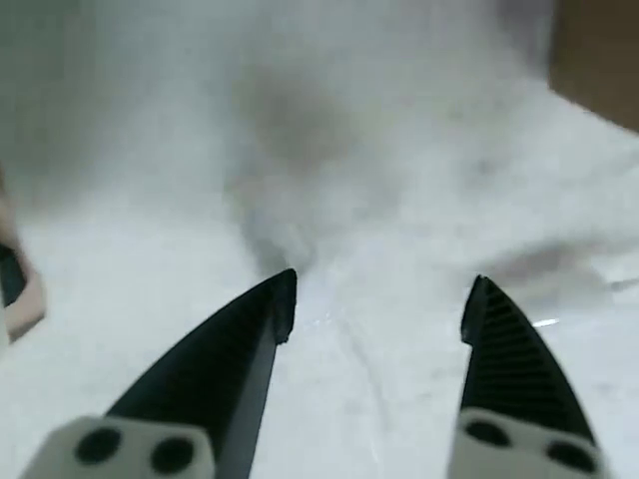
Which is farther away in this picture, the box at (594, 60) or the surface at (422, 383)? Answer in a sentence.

The surface at (422, 383) is further away.

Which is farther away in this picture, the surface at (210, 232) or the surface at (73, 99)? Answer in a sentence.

The surface at (210, 232) is further away.

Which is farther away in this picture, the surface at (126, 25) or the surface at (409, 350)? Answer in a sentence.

The surface at (409, 350) is further away.

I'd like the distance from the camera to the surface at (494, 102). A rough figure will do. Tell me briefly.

5 in, roughly.

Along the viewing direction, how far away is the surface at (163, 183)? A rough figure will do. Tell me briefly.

About 5 in from the camera.

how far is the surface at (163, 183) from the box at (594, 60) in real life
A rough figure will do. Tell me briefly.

Close to 5 in.

